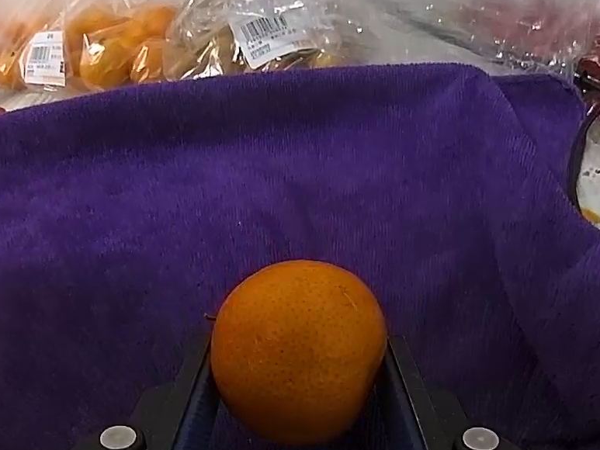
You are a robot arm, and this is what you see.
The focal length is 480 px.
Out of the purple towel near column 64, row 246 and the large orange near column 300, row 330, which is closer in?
large orange
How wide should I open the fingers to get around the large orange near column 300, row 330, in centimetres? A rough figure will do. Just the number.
4
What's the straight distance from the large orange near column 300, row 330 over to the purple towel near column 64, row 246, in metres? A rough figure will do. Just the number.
0.13
